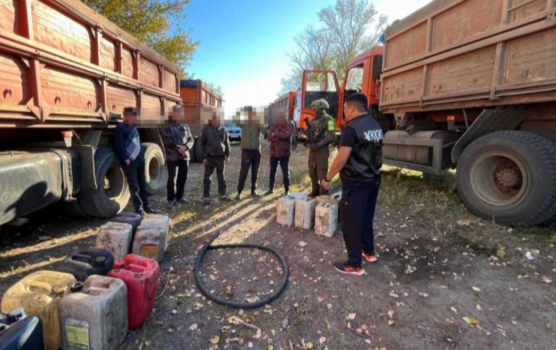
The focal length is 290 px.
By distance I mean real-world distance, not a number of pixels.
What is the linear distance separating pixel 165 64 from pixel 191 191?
2.68 metres

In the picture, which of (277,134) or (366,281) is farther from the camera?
(277,134)

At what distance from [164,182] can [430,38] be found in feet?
19.2

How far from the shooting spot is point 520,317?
237cm

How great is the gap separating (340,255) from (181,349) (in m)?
1.95

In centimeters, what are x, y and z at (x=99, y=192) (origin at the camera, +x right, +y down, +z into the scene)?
(-235, 23, 365)

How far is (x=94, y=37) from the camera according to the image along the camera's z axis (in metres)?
3.42

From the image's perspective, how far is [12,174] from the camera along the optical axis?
94.0 inches

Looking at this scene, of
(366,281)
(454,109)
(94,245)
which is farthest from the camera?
(454,109)

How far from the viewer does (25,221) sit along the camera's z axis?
2.90 metres

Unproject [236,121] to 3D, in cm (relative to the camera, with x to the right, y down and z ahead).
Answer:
(-80, -101, 537)

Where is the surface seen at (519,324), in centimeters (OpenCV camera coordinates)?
(183, 113, 229)

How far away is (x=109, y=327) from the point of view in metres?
1.72

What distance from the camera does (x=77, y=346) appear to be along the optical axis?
5.52ft

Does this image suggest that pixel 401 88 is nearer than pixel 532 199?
No

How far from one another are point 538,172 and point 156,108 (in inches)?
234

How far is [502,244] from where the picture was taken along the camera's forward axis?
3.47 m

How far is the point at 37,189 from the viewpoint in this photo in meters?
2.67

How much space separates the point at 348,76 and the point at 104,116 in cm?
738

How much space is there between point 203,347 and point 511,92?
4440 millimetres

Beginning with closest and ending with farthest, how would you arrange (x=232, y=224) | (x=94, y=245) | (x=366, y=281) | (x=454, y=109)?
(x=366, y=281), (x=94, y=245), (x=232, y=224), (x=454, y=109)

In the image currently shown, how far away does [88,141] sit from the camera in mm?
3654

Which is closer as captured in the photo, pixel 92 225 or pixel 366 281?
pixel 366 281
